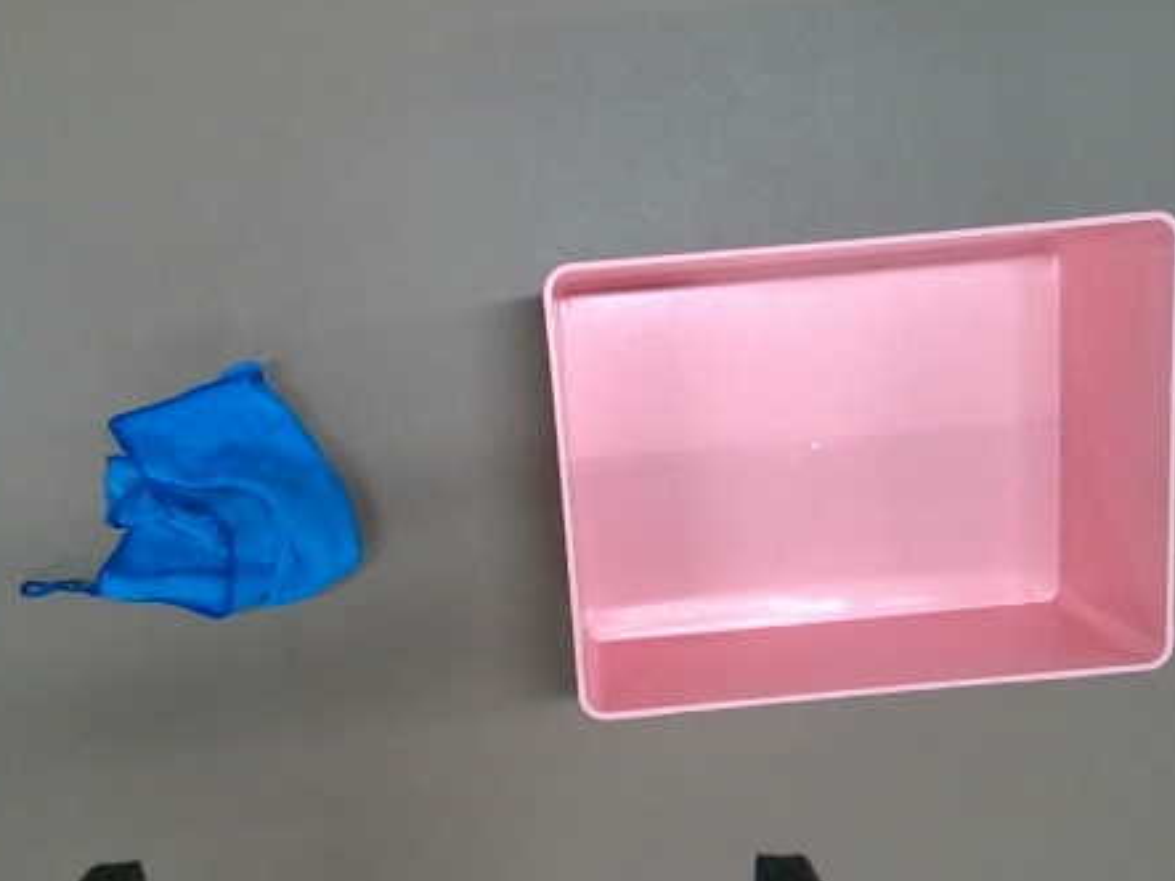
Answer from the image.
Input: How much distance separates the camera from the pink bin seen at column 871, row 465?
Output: 0.627 m
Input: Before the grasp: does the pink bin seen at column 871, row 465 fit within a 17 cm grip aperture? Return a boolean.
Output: False
